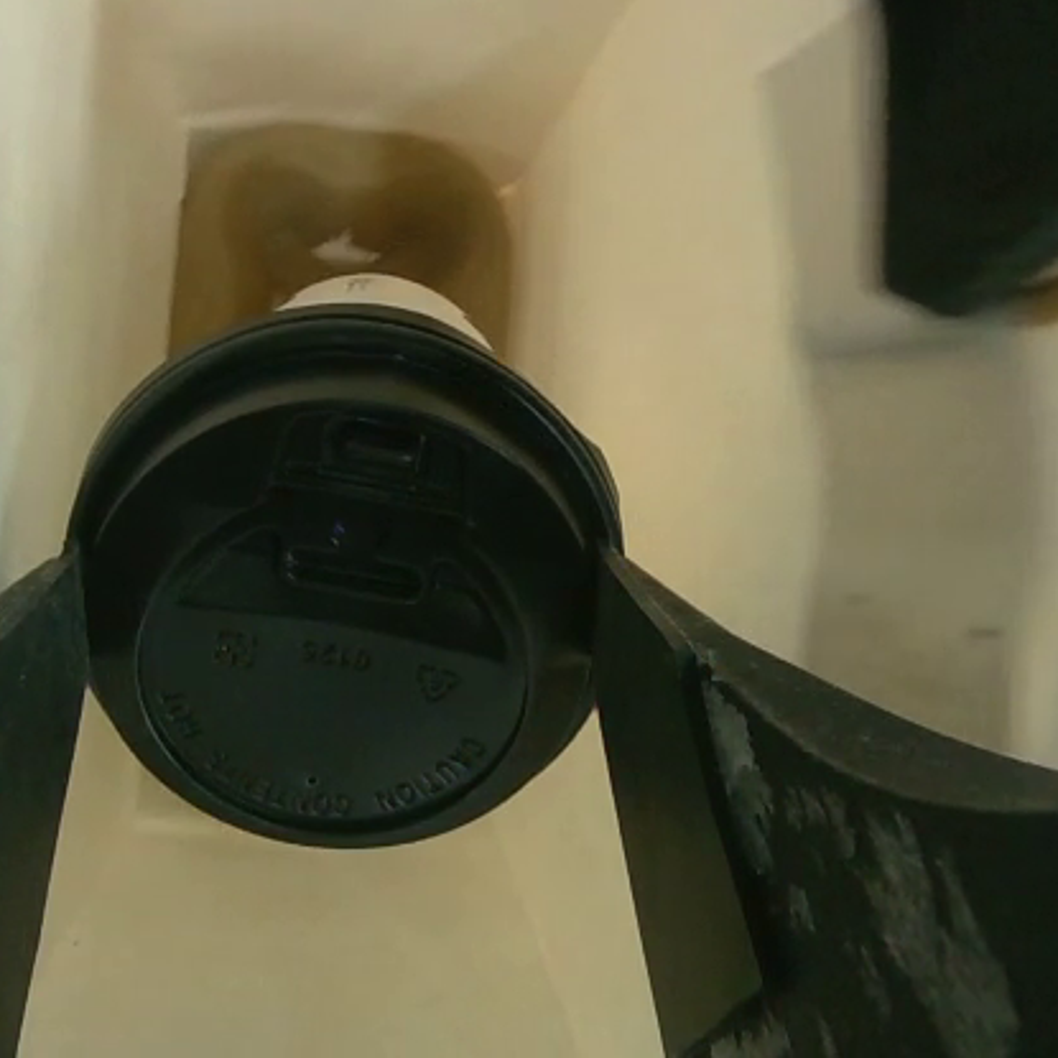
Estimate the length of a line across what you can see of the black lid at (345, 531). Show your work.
True size ≈ 8.5 cm
Edges: (290, 840), (385, 313)
Apparent size = √((385 − 290)² + (840 − 313)²) = 535 px
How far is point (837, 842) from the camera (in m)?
0.068
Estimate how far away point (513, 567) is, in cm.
14.2
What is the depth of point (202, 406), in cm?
14.1
